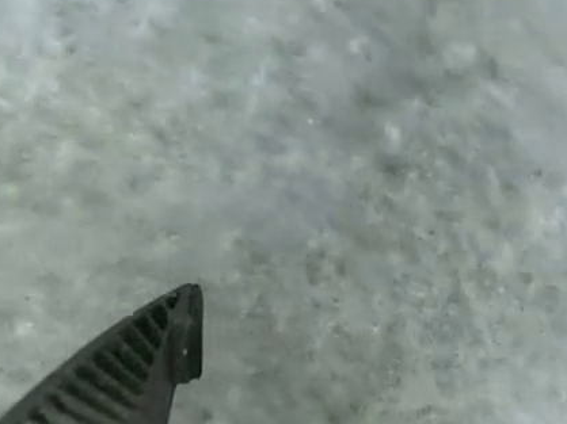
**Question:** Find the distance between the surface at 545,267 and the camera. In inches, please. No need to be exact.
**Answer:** 6in

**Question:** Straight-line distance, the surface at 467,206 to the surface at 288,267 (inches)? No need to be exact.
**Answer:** 2in

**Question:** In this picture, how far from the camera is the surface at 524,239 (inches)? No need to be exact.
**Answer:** 6in

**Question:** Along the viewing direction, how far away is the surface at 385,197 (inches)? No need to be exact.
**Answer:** 6in

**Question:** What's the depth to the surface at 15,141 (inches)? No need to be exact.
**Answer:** 5in

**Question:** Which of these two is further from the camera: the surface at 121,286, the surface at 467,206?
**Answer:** The surface at 467,206

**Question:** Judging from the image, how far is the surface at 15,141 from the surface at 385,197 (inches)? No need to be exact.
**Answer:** 3in

